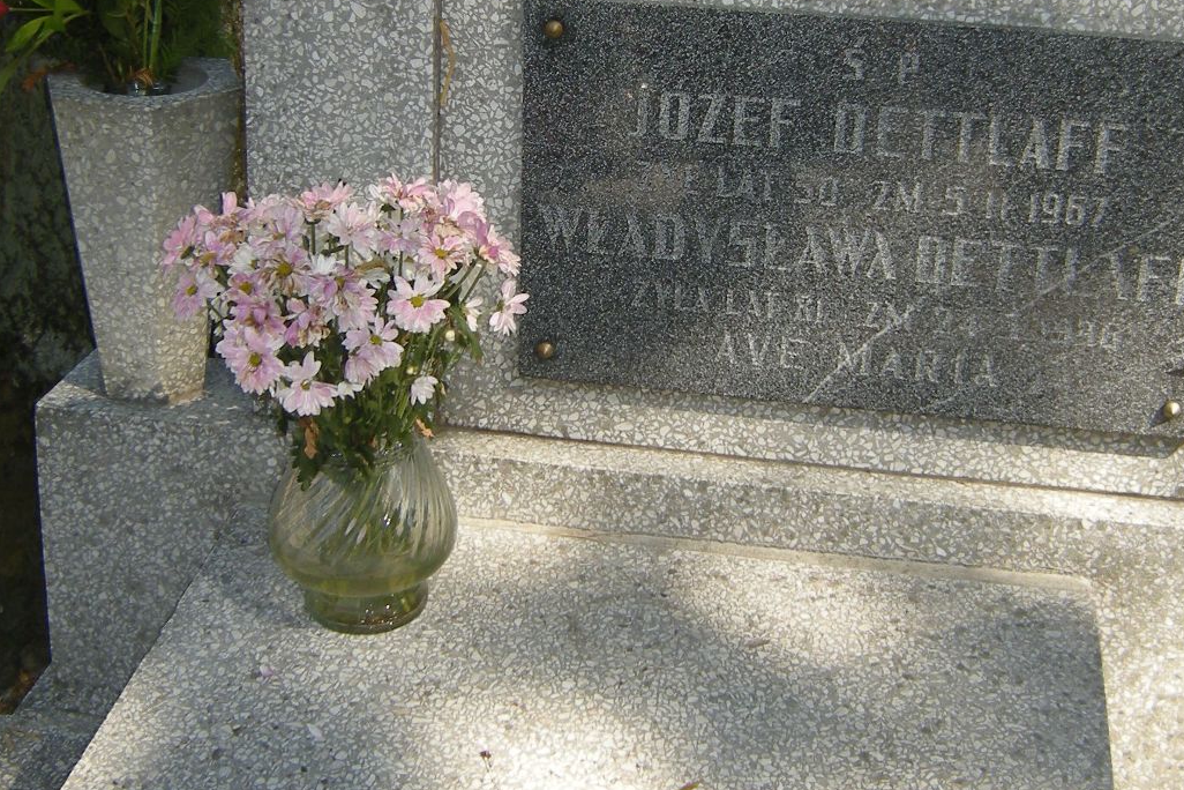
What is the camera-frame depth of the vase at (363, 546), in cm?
139.2
